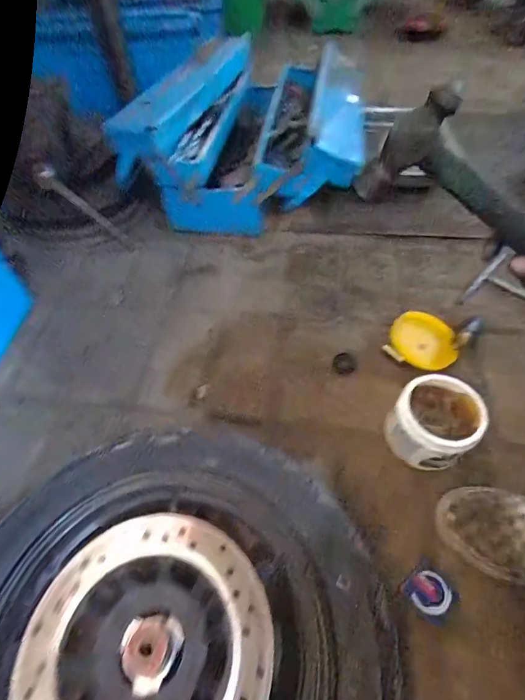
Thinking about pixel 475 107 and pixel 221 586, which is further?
pixel 475 107

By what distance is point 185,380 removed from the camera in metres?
0.594

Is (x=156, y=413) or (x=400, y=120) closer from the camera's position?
(x=156, y=413)

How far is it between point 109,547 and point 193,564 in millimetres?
85

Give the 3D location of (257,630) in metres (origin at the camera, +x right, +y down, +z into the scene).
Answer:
(-0.004, 0.245, 0.329)

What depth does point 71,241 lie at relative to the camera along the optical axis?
817mm

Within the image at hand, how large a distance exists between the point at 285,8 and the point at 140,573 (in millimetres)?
2125

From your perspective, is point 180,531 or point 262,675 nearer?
point 262,675

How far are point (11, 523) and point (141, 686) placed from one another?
21.3 cm

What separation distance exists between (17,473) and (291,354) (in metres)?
0.426

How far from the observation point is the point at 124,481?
43.2 cm

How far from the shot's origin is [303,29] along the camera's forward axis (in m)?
1.563

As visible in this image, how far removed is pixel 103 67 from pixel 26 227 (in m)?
0.590

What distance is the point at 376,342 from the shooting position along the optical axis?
664 millimetres

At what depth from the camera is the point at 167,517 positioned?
0.385 metres

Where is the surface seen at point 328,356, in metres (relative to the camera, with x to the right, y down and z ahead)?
(0.109, 0.010, 0.626)

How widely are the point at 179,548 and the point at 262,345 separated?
343mm

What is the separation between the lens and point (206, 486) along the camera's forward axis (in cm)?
43.1

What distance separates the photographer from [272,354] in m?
0.621

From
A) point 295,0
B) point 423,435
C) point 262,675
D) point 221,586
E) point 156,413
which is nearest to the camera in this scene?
point 262,675

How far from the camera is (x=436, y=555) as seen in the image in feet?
1.473

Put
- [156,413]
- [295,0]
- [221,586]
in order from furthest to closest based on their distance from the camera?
[295,0] → [156,413] → [221,586]

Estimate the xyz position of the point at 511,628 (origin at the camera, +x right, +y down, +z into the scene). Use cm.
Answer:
(26.7, 29.8, 40.2)
